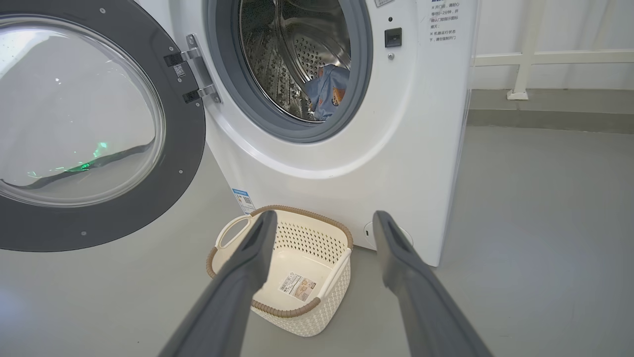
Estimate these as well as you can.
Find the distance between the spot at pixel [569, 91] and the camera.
Looks like 90.0 cm.
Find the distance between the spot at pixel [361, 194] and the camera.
Looks like 47.8 cm.
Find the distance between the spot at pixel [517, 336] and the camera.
Looks like 38.5 cm.
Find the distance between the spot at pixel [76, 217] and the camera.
Looks like 40.0 cm.
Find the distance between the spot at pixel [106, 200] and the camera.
Looks like 42.3 cm.
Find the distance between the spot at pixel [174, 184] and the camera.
Looks like 51.0 cm.
